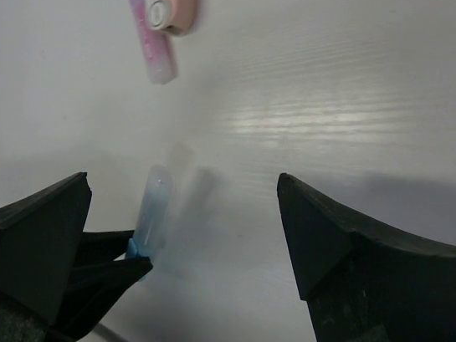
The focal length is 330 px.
How far do the fingertips need to slide left or right to match up with the pink pen near [148, 20]?
A: left by 34 mm
B: right by 34 mm
A
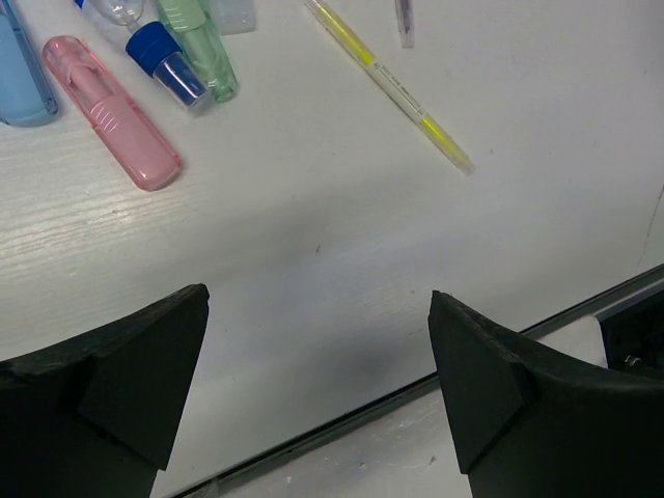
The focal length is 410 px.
How far do the fingertips need to slide left or right to match up with the thin purple-tipped pen near [404, 19]?
A: right by 51 mm
B: left by 51 mm
A
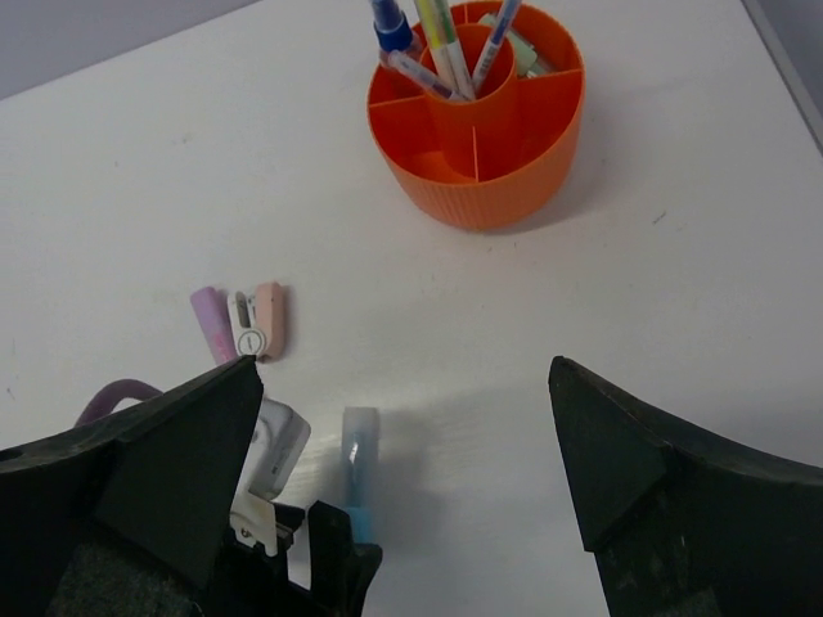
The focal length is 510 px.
How far do the fingertips need to slide left or right to match up with the orange pot near [476, 129]?
A: right by 39 mm
B: left by 39 mm
A
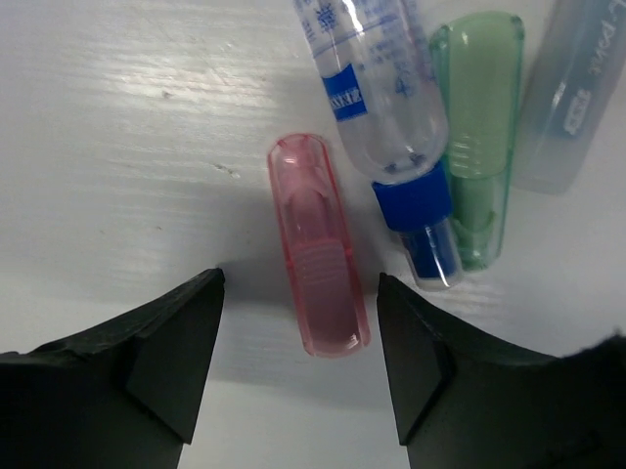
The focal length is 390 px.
How far do the fingertips need to slide left or right to match up with the pink marker near [322, 264], in mm?
right by 9 mm
